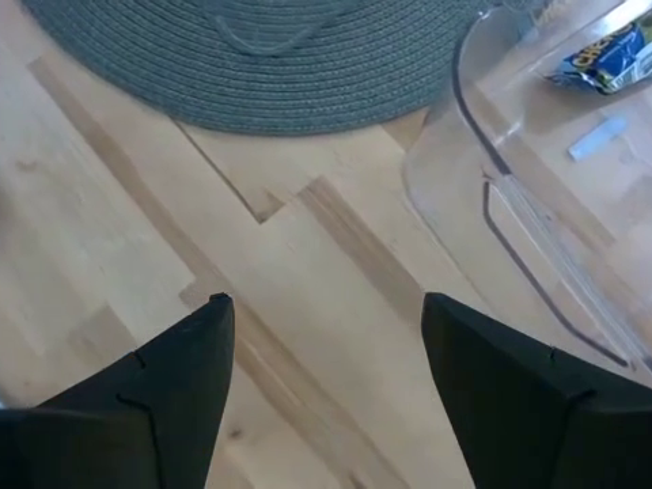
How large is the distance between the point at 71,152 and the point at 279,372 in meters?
0.165

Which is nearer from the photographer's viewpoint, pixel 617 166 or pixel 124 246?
pixel 124 246

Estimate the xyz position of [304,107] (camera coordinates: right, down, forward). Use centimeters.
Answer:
(-1.2, -7.7, 24.9)

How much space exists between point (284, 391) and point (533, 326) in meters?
0.139

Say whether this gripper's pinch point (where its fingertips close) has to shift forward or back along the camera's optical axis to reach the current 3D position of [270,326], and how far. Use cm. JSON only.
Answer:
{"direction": "forward", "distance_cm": 12.3}

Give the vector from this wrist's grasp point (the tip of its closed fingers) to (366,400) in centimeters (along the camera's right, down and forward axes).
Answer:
(1.7, 6.3, 12.3)

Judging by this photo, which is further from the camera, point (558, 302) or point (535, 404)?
point (558, 302)

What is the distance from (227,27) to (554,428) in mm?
256

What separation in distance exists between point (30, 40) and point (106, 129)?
7.1cm

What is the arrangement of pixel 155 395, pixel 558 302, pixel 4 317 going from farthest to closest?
pixel 558 302 > pixel 4 317 > pixel 155 395

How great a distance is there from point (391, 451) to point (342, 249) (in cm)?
10.8

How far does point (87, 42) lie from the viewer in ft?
0.795

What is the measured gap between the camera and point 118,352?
223 millimetres

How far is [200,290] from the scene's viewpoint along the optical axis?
0.758 feet

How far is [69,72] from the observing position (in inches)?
9.44

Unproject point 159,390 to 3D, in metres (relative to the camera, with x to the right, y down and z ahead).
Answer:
(-0.023, 0.020, 0.060)

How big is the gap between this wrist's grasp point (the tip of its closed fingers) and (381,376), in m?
0.138

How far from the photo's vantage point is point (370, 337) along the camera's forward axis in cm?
23.7

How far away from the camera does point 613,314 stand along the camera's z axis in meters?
0.250

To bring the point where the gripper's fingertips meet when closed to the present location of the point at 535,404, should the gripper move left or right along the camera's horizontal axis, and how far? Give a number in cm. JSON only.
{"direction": "right", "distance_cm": 2.8}

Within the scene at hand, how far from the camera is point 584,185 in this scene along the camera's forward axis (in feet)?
0.847

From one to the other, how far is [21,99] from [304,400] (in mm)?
227

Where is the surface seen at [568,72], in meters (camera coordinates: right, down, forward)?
(0.130, -0.092, 0.244)

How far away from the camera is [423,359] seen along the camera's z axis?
0.238 m

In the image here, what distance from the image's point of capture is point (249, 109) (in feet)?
0.806

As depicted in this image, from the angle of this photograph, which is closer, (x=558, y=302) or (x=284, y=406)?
(x=284, y=406)

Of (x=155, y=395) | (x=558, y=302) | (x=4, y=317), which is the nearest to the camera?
(x=155, y=395)
